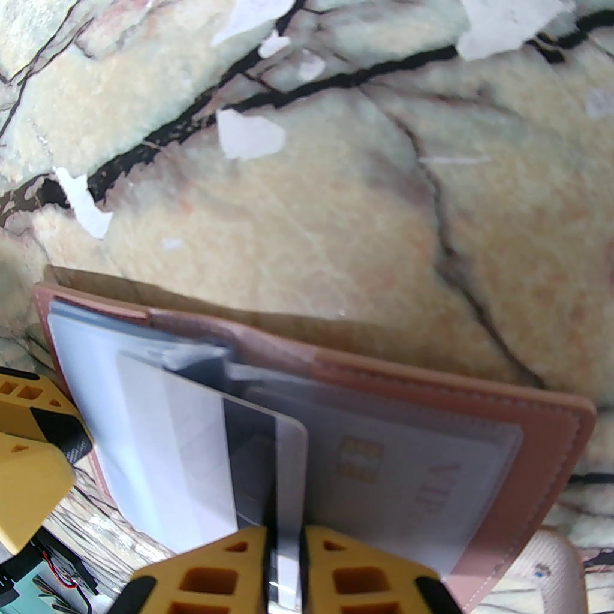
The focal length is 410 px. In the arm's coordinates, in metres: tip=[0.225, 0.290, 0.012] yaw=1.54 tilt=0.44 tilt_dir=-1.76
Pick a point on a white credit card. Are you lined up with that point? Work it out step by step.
White credit card: pixel (412, 491)
Going straight down, the gripper lands at: (297, 509)
Gap right in the picture ~ 0.026 m
Gap up in the picture ~ 0.014 m
Picture right, in the arm's axes = (cos(yaw), sin(yaw)) = (cos(1.54), sin(1.54)) = (0.031, 1.000)
Picture up, in the arm's axes = (-sin(yaw), cos(yaw)) = (-1.000, 0.031)
Move = gap right * picture right + gap up * picture up = 0.026 * (0.031, 1.000) + 0.014 * (-1.000, 0.031) = (-0.013, 0.026) m
Goal = tip + move = (0.225, 0.290) + (-0.013, 0.026) = (0.212, 0.316) m
Distance to move = sqrt((-0.013)**2 + 0.026**2) = 0.029 m
Lined up (within 0.02 m)? 0.029 >= 0.02, so no
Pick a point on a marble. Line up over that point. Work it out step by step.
Marble: pixel (335, 182)
Going straight down, the gripper lands at: (297, 509)
Gap right in the picture ~ 0.002 m
Gap up in the picture ~ 0.073 m
Picture right, in the arm's axes = (cos(yaw), sin(yaw)) = (cos(1.54), sin(1.54)) = (0.031, 1.000)
Picture up, in the arm's axes = (-sin(yaw), cos(yaw)) = (-1.000, 0.031)
Move = gap right * picture right + gap up * picture up = 0.002 * (0.031, 1.000) + 0.073 * (-1.000, 0.031) = (-0.073, 0.004) m
Goal = tip + move = (0.225, 0.290) + (-0.073, 0.004) = (0.152, 0.294) m
Distance to move = sqrt((-0.073)**2 + 0.004**2) = 0.073 m
Lined up already (within 0.02 m)? 0.073 >= 0.02, so no
